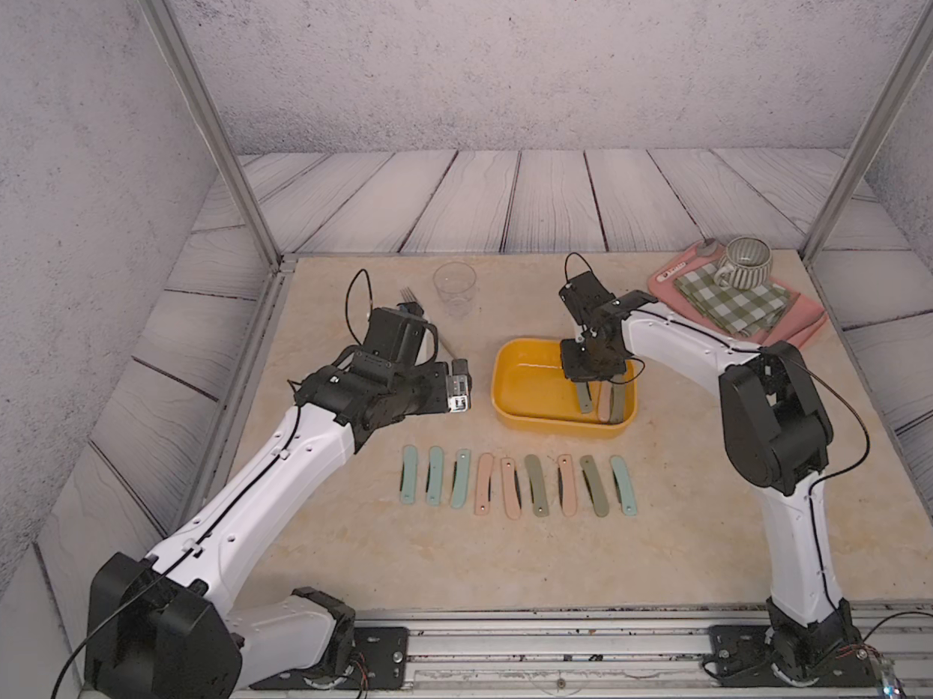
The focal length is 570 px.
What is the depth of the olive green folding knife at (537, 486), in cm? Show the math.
Endpoints: (532, 453), (542, 518)
Real span ≈ 10.3 cm
Span in pixels = √((542 - 532)² + (518 - 453)²) = 66 px
Depth = focal length · real span / span in pixels = 570 · 10.3 / 66 = 89.0 cm
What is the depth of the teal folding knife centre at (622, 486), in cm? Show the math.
Endpoints: (614, 456), (631, 515)
Real span ≈ 9.4 cm
Span in pixels = √((631 - 614)² + (515 - 456)²) = 61 px
Depth = focal length · real span / span in pixels = 570 · 9.4 / 61 = 87.8 cm
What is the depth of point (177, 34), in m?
0.890
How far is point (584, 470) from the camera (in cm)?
91.8
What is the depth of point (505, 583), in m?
0.816
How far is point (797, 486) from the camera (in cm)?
57.7
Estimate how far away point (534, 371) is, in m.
1.041
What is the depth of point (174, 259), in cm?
92.6
